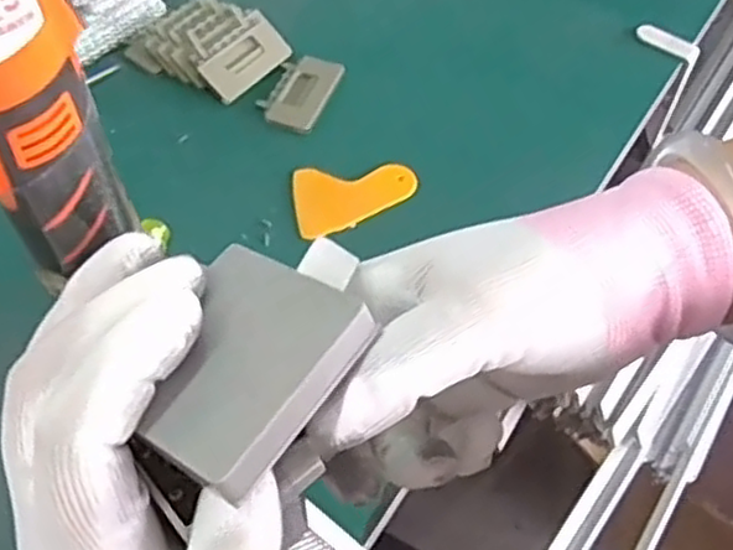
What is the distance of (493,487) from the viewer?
1.296 meters

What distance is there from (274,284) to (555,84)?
23.67 inches

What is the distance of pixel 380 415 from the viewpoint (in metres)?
0.227

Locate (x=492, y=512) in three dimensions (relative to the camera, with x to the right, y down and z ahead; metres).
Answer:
(0.193, 0.362, 1.284)

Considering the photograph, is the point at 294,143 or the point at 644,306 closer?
the point at 644,306

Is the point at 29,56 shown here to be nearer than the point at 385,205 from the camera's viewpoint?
Yes

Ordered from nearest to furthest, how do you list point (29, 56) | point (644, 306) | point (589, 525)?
point (29, 56) < point (644, 306) < point (589, 525)

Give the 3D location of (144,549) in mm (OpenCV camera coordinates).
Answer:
(-57, 71, 223)

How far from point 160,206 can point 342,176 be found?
0.149 metres

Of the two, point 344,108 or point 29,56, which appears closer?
point 29,56

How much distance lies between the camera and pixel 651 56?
78.9 centimetres

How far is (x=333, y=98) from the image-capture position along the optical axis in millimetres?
739

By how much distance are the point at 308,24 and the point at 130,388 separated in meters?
0.656

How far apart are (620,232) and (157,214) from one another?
1.613ft

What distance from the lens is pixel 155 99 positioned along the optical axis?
0.744m

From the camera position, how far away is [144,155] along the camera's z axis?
2.335ft

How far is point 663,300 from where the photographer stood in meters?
0.247

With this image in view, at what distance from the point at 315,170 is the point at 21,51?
495 millimetres

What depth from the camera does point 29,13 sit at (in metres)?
0.200

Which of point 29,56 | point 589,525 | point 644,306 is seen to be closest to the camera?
point 29,56

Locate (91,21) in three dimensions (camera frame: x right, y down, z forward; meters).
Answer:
(-0.244, -0.225, 0.751)

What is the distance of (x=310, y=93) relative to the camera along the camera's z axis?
0.740m

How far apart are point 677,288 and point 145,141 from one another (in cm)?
56.2
